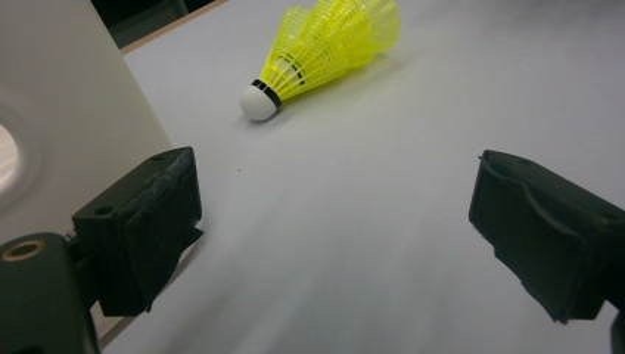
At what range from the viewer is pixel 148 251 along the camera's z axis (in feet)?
0.241

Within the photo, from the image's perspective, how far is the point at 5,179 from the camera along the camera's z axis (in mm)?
95

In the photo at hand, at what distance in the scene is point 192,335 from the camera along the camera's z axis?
13.8 cm

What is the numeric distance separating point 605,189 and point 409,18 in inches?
9.87

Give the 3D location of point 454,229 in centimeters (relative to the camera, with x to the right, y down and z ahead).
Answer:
(6.8, 2.5, 15.3)

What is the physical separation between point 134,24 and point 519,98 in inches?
74.17

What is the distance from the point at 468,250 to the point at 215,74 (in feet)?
0.897

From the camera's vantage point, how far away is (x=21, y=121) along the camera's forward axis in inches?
3.66

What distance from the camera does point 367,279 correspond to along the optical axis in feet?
0.468

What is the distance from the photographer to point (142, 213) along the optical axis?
7.1 cm

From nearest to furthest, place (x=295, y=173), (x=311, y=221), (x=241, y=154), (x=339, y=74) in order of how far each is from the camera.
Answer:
(x=311, y=221) < (x=295, y=173) < (x=241, y=154) < (x=339, y=74)

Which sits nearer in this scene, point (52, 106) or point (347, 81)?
point (52, 106)

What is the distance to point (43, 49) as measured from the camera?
9.5 cm

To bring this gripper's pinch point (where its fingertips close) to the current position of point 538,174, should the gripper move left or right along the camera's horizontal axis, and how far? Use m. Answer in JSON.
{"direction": "right", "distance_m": 0.043}

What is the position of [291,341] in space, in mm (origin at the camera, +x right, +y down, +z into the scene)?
(-9, 67, 130)

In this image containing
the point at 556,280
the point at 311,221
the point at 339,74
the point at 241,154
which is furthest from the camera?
the point at 339,74

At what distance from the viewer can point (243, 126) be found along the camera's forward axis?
244 mm

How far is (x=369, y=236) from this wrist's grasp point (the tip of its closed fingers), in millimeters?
57

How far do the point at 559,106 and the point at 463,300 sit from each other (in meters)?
0.151

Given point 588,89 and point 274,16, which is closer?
point 588,89

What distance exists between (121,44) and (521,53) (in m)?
1.846

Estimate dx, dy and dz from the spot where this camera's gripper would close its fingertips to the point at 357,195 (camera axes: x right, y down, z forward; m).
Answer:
(0.015, 0.008, 0.066)

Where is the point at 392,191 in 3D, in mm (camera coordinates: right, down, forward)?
(44, 7, 176)

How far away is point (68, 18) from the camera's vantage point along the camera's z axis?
10.0 centimetres

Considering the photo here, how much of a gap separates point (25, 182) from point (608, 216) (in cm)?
14.8

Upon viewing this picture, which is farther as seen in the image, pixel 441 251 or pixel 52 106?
pixel 441 251

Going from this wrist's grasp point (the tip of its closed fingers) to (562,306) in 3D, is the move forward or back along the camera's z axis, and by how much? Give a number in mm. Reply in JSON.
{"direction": "back", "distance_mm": 46}
